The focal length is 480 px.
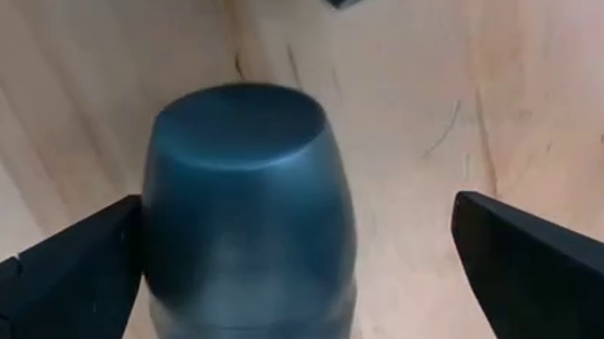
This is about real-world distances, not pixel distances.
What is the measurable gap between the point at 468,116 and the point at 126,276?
86 mm

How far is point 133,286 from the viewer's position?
0.315 feet

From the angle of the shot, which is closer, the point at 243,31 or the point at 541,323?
the point at 541,323

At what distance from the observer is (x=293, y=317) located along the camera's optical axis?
0.300ft

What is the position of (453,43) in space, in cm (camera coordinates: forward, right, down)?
(11.3, 3.5, -2.9)

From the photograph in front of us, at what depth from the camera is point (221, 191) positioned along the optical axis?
8.3cm

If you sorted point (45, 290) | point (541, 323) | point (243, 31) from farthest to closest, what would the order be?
point (243, 31)
point (541, 323)
point (45, 290)

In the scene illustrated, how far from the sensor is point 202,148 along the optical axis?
8.7 centimetres

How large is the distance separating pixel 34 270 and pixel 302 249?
44mm

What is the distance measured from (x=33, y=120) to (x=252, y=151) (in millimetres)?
59

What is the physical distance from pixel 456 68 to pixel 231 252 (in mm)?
69

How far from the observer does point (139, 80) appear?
0.108 metres

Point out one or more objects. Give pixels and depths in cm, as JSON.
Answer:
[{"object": "grey mini bottle", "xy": [247, 237], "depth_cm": 8.5}]

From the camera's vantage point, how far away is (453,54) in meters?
0.114

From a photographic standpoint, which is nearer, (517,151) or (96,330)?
(96,330)

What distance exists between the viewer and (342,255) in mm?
99

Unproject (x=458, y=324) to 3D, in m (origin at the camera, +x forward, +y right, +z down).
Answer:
(0.144, 0.044, 0.044)

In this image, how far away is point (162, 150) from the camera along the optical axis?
8.9 cm
